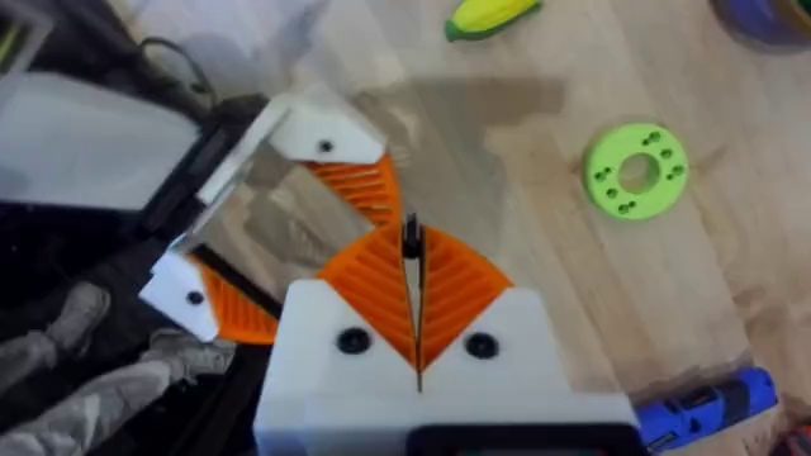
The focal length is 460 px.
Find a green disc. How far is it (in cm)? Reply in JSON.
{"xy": [643, 139], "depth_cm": 40.7}
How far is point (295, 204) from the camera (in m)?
0.449
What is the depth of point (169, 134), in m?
0.224
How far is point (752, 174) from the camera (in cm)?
43.3
